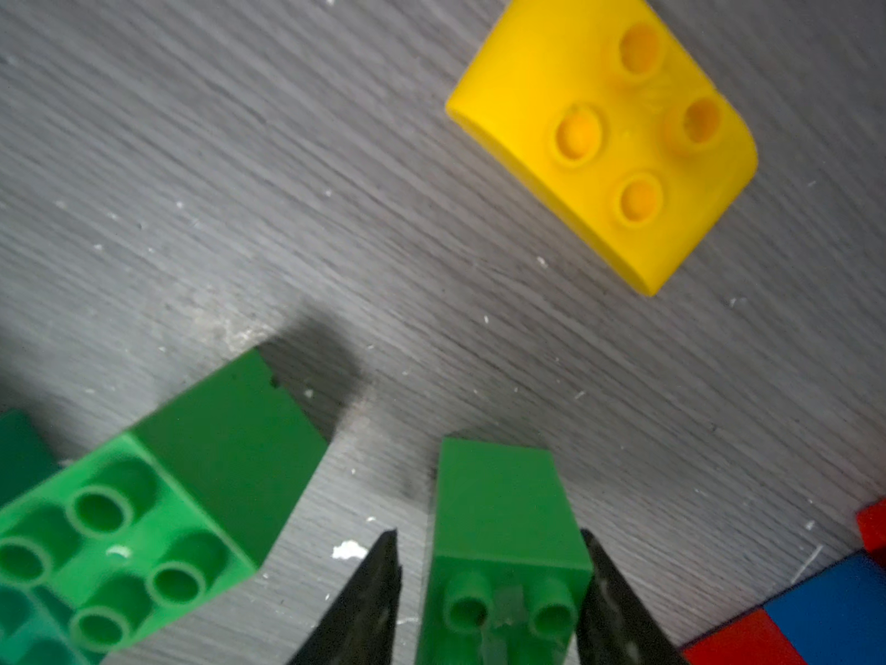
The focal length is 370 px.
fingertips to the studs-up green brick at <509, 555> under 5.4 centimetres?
yes
